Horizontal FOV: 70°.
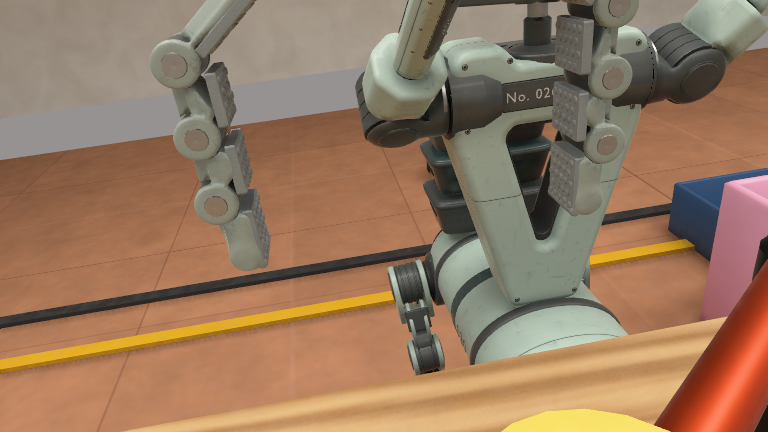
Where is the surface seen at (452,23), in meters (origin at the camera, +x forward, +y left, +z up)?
(5.904, -0.731, 2.054)

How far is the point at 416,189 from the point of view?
298.8 centimetres

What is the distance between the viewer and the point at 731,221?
1593mm

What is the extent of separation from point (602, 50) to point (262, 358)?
1.847m

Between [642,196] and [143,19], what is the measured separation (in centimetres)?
492.5

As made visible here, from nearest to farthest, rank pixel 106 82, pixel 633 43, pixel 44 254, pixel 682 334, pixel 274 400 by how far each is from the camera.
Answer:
pixel 682 334 < pixel 633 43 < pixel 274 400 < pixel 44 254 < pixel 106 82

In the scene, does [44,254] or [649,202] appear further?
[44,254]

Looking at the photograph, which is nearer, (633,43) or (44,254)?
(633,43)

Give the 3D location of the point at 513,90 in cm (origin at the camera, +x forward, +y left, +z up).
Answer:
(74.4, -17.4, 16.9)

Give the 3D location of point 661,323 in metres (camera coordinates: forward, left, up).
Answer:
(1.826, -0.916, -0.355)

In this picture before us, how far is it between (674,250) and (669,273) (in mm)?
147

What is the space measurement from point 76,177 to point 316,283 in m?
2.415

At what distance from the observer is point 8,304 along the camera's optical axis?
2379mm

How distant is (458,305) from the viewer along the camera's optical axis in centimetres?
102.3

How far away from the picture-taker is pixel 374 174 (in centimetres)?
324.0

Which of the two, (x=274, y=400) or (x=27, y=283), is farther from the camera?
(x=27, y=283)

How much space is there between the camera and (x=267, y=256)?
8.06 inches

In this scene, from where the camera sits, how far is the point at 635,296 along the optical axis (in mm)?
1967

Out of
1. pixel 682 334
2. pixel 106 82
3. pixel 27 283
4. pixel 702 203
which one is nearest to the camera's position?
pixel 682 334

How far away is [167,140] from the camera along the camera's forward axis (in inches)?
169.84

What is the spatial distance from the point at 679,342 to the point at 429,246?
1758 millimetres

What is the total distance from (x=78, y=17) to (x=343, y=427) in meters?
5.993

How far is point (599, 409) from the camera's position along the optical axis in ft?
1.852
